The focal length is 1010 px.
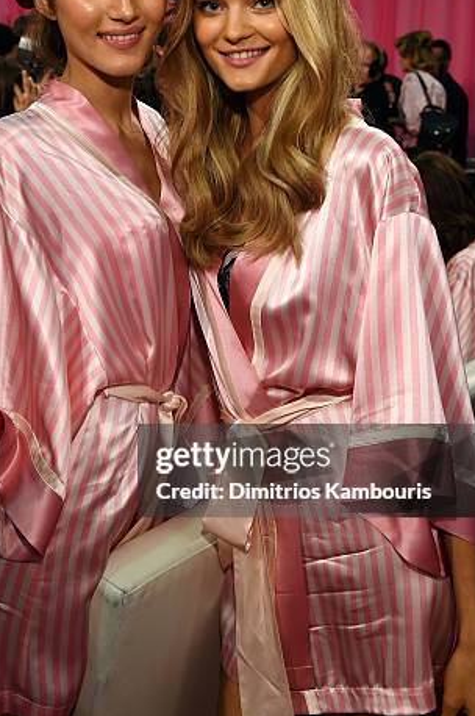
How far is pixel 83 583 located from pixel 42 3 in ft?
2.83

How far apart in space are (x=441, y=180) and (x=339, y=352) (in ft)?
4.96

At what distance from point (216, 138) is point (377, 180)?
1.04ft

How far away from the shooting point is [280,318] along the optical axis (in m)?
1.41

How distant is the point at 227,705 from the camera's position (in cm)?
148

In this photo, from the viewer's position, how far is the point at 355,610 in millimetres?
1422

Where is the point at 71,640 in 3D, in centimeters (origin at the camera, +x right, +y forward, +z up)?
(-23, 139, -38)

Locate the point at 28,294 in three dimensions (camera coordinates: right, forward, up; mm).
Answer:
(-284, 1360, 86)

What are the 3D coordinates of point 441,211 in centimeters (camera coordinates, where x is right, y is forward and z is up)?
(56, 277, 40)

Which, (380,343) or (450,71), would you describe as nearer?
(380,343)

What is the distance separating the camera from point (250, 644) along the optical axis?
1429mm

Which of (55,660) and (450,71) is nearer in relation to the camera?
(55,660)

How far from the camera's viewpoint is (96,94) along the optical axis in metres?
1.52

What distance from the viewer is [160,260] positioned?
148 centimetres

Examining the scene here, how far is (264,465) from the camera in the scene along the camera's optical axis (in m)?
1.47

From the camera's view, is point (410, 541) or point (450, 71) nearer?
point (410, 541)

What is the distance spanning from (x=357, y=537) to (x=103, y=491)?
1.17ft

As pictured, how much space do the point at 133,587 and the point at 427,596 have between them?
396 millimetres

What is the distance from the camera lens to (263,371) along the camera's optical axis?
1465 millimetres

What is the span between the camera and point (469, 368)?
7.04ft

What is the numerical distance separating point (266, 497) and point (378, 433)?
0.20 metres
